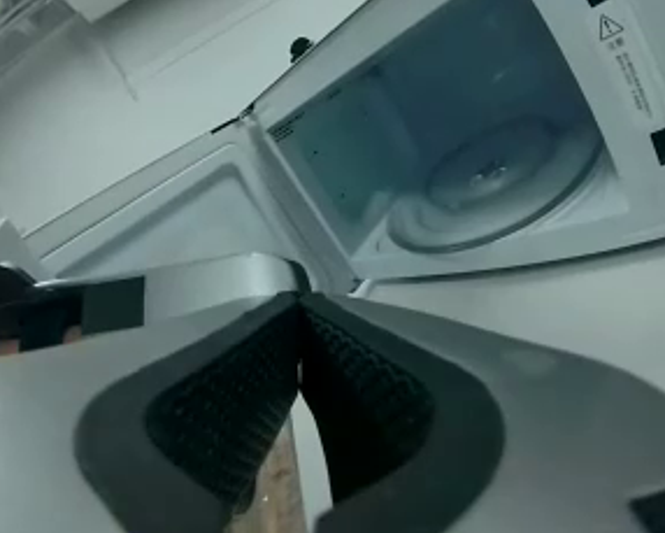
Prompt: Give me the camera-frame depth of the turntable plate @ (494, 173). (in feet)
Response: 1.2

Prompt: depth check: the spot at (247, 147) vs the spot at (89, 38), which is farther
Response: spot at (89, 38)

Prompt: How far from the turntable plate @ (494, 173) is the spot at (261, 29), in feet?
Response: 12.0

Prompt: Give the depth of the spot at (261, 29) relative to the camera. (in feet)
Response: 9.9

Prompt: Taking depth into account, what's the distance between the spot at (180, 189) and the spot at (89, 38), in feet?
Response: 13.9

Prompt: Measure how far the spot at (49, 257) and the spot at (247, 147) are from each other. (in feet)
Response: 0.7

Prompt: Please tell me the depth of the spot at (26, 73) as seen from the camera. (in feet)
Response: 9.0

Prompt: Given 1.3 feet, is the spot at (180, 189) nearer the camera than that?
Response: Yes

